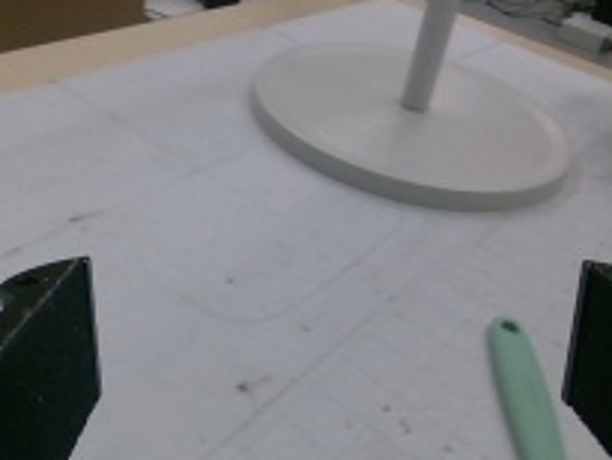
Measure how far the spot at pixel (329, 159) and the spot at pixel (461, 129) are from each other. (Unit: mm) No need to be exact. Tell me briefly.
Somewhere around 108 mm.
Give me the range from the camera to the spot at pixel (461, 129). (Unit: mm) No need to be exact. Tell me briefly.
423 mm, roughly.
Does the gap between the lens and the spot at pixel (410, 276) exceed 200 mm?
Yes.
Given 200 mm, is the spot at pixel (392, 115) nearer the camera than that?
No.
